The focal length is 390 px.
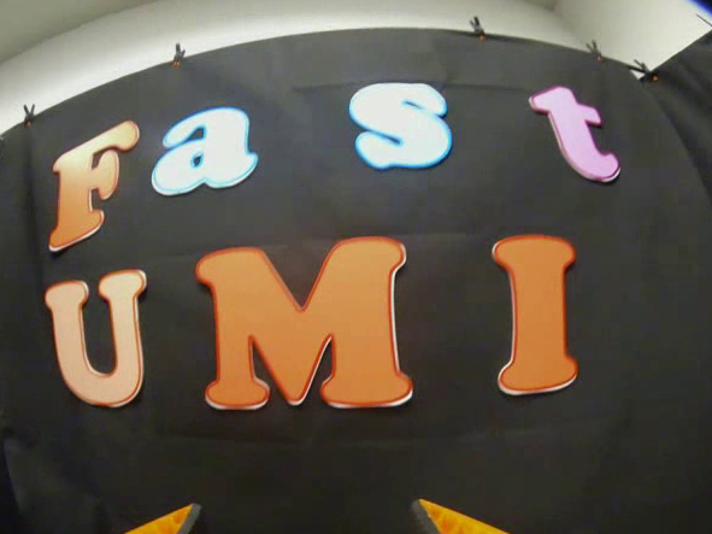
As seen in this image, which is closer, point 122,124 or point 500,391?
point 500,391

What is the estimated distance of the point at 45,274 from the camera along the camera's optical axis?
0.69 metres

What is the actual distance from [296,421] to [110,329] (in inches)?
16.42

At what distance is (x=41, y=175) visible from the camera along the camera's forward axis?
2.450 feet

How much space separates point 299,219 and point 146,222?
303mm

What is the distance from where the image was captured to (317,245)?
2.131ft

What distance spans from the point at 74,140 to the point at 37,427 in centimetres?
80.3

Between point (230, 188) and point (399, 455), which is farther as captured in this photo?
point (230, 188)

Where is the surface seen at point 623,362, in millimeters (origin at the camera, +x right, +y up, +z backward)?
(496, -161, -583)

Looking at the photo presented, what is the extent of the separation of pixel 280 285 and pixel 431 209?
0.953 feet

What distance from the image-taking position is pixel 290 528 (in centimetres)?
53.8

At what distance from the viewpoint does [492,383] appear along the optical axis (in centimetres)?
58.8

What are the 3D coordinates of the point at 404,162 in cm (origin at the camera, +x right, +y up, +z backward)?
(8.7, 21.4, -67.3)

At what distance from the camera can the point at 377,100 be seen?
70.4 cm

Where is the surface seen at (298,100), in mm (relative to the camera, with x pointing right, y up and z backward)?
(-100, 385, -718)

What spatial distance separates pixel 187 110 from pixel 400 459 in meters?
0.89

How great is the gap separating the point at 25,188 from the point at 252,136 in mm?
624

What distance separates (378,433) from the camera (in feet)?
1.89

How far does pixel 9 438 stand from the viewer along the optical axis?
1.951ft

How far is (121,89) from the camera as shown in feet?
2.57

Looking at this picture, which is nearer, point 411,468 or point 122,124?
point 411,468
